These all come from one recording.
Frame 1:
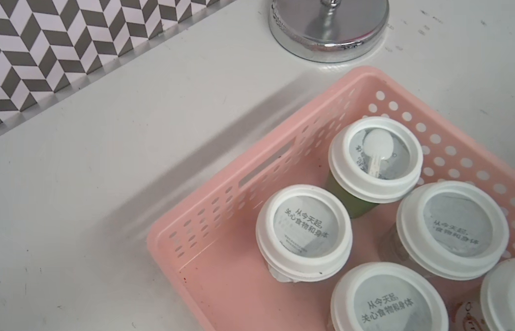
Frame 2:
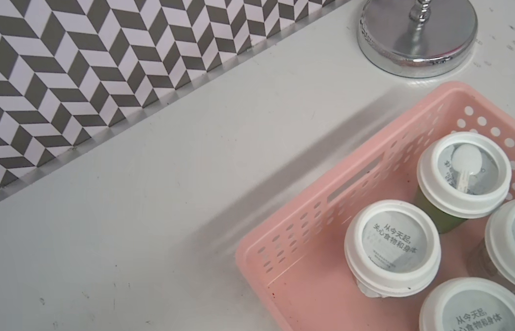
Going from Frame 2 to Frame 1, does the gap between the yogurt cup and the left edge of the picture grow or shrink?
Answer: Shrink.
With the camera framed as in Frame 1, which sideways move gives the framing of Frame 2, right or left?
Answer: Left.
